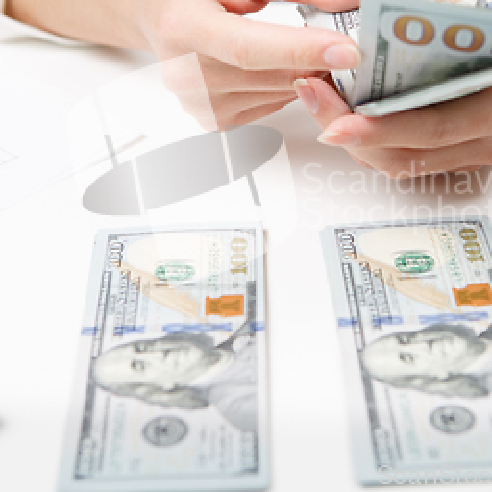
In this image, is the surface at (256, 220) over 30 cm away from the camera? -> yes
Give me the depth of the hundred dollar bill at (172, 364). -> The depth is 42.9 cm.
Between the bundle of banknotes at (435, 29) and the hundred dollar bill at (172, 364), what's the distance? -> Roughly 16.5 cm in a straight line.
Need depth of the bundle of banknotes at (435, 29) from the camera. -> Approximately 41.2 cm.
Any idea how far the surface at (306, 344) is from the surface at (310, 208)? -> Approximately 8.8 cm.
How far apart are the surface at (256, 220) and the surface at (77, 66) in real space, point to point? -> The distance is about 17.0 cm.
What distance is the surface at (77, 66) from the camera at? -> Looks like 60.9 cm.
